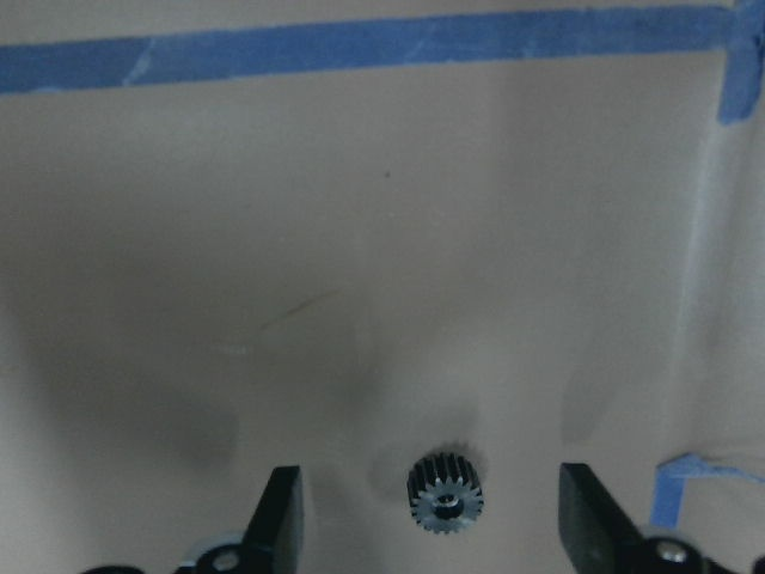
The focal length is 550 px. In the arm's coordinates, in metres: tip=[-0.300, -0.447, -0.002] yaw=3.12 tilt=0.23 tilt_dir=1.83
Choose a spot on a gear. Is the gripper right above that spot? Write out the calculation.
Gear: pixel (445, 487)
Going straight down, the gripper lands at: (428, 488)
Error right in the picture ≈ 0.005 m
Error up in the picture ≈ 0.001 m
Picture right, in the arm's axes = (cos(yaw), sin(yaw)) = (cos(3.12), sin(3.12)) = (-1.000, 0.022)
Picture up, in the arm's axes = (-sin(yaw), cos(yaw)) = (-0.022, -1.000)
Move = error right × picture right + error up × picture up = 0.005 × (-1.000, 0.022) + 0.001 × (-0.022, -1.000) = (-0.005, -0.001) m
Target = tip + move = (-0.300, -0.447) + (-0.005, -0.001) = (-0.305, -0.448) m
Distance to move = √((-0.005)² + (-0.001)²) = 0.005 m
Lined up (within 0.02 m)? 0.005 < 0.02, so yes
